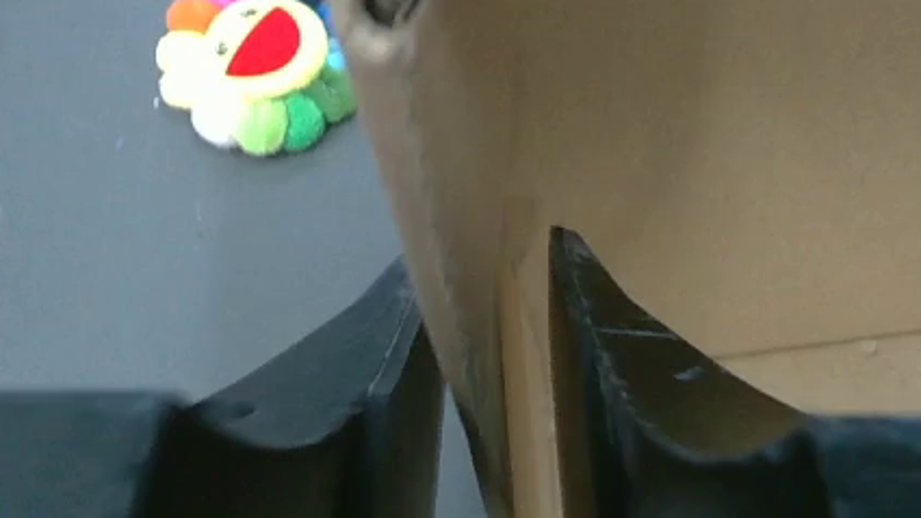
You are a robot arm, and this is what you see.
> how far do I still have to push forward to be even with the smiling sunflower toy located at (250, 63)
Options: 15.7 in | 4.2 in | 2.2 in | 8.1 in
4.2 in
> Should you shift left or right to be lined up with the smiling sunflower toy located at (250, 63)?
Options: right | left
left
